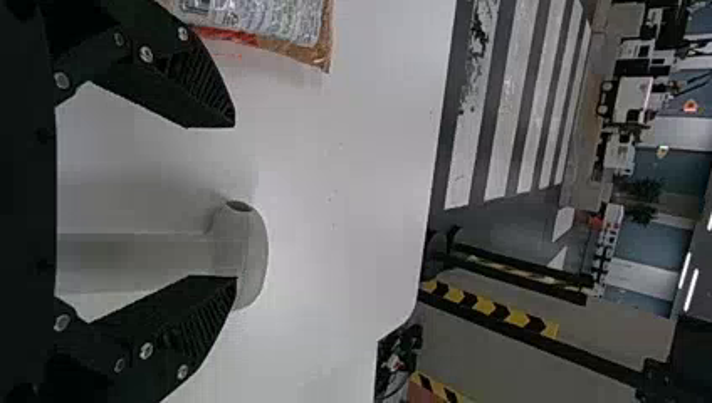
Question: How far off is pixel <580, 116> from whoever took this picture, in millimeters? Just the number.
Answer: 5656

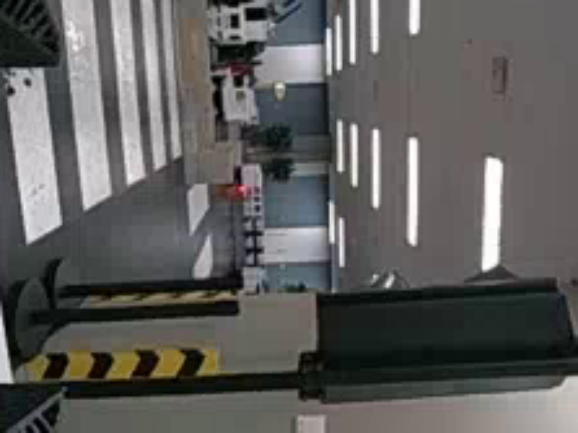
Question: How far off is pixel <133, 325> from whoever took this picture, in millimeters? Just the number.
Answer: 2535

